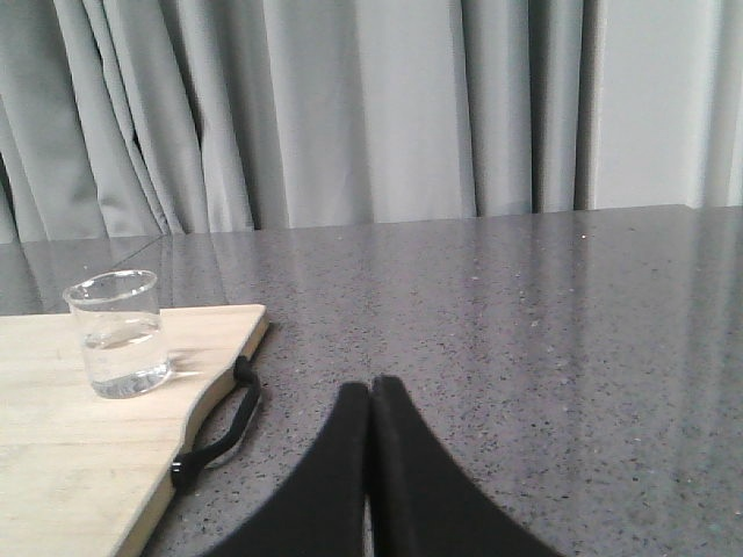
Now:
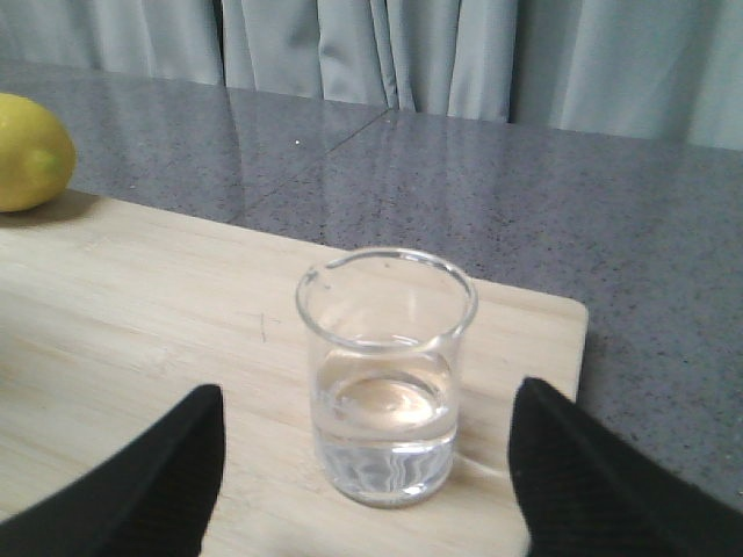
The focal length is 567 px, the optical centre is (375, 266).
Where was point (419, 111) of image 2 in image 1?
[188, 233]
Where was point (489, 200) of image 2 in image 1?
[230, 275]
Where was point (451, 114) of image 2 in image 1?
[212, 231]
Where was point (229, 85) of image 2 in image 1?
[23, 241]
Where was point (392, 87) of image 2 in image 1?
[163, 220]
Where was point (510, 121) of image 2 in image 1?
[256, 229]
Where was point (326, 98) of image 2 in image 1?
[111, 236]
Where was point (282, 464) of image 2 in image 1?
[73, 397]
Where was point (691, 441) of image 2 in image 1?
[314, 352]
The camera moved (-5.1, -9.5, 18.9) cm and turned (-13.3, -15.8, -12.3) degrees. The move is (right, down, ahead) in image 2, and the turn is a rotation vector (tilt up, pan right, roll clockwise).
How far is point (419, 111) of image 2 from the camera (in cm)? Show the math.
Same point in image 1: (188, 233)
Lens distortion: small
With the camera's turn undone = (188, 233) rotated by (13.3, 15.8, 12.3) degrees = (371, 79)
Parallax in x = 371 − 419 = -48 px
Pixels from centre = 371 − 375 = -4 px
Depth = (focal length × move right − pixels from centre × move ahead) / parallax = (567 × (-5.1) − (-4) × 18.9) / (-48) = (-2891.7 − (-75.6)) / (-48) = -2816.1 / (-48) = 58.7 cm
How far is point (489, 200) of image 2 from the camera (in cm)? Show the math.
Same point in image 1: (230, 275)
Lens distortion: small
With the camera's turn undone = (230, 275) rotated by (13.3, 15.8, 12.3) degrees = (403, 129)
Parallax in x = 403 − 489 = -86 px
Pixels from centre = 403 − 375 = 28 px
Depth = (focal length × move right − pixels from centre × move ahead) / parallax = (567 × (-5.1) − 28 × 18.9) / (-86) = (-2891.7 − 529.2) / (-86) = -3420.9 / (-86) = 39.8 cm
